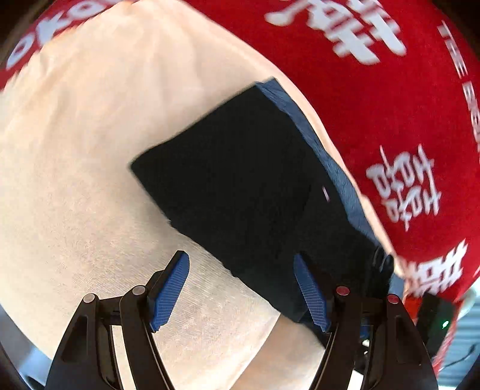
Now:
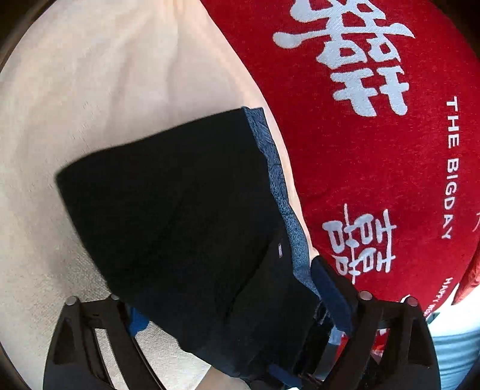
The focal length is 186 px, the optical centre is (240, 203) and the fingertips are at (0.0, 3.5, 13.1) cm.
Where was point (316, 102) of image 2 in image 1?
[322, 61]
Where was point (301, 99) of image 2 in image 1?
[310, 62]
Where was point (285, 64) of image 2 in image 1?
[284, 37]
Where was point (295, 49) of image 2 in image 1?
[287, 23]
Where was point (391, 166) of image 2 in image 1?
[410, 104]
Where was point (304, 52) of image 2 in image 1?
[295, 23]
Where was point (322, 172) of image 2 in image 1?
[351, 121]
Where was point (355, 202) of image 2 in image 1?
[389, 144]
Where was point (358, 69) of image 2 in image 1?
[347, 23]
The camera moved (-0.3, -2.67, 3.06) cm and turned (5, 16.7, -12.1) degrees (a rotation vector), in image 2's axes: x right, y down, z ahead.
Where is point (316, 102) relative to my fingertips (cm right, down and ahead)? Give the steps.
Match in image 1: (322, 61)
Lens distortion: too large to triangulate
Estimated depth ~ 18.8 cm
Right of the camera ~ 9.1 cm
Down from the camera ~ -12.3 cm
Offset = (right, down, depth) - fingertips = (9.1, -12.3, 18.8) - (0.0, 3.5, 13.1) = (9.1, -15.8, 5.7) cm
Between the fingers? no
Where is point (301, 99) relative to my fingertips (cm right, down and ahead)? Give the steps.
Match in image 1: (310, 62)
Lens distortion: too large to triangulate
Estimated depth ~ 19.3 cm
Right of the camera ~ 7.5 cm
Down from the camera ~ -12.7 cm
Offset = (right, down, depth) - fingertips = (7.5, -12.7, 19.3) - (0.0, 3.5, 13.1) = (7.5, -16.2, 6.2) cm
Between the fingers? no
